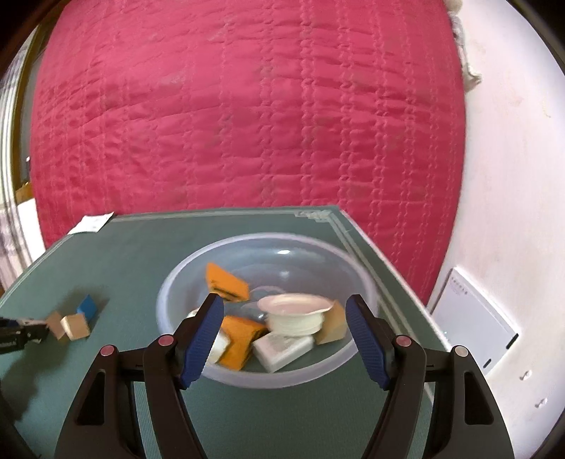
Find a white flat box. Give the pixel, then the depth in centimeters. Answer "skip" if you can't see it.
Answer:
283,347, 16.0 cm
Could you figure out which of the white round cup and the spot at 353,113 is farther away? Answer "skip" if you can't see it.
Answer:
the spot at 353,113
